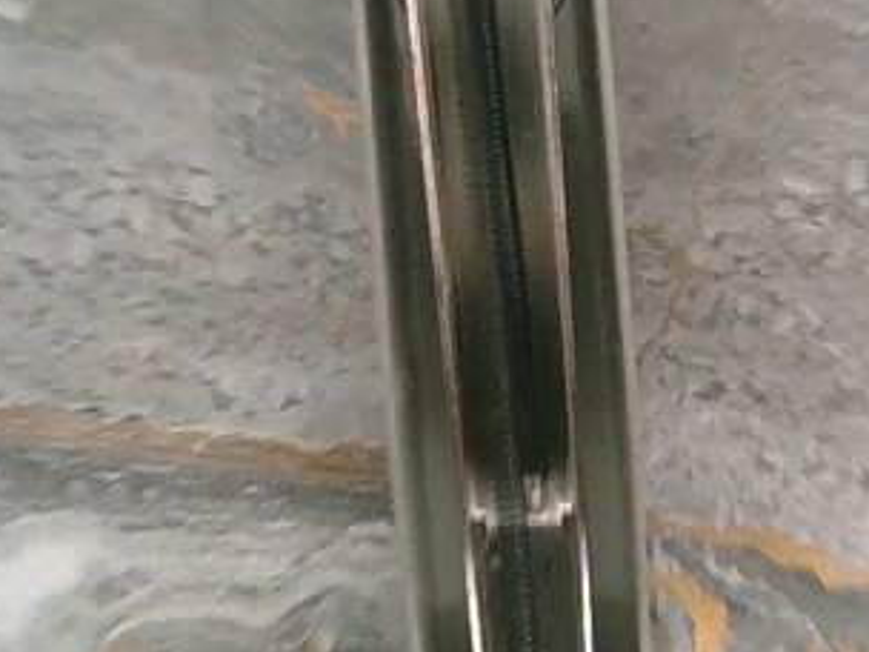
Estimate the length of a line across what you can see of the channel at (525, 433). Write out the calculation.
True span ≈ 2.3 cm
Endpoints: (394, 443), (631, 425)
Span in the image = √((631 − 394)² + (443 − 425)²) = 238 px
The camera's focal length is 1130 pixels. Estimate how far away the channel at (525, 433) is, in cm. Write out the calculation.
Distance from the camera = focal length × true span ÷ span in the image = 1130 × 2.3 ÷ 238 = 10.9 cm
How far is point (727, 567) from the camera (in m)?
0.137
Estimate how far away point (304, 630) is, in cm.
13.9
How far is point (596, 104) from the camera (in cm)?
9.9
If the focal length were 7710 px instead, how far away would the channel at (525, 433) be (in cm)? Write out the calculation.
Distance from the camera = focal length × true span ÷ span in the image = 7710 × 2.3 ÷ 238 = 74.5 cm
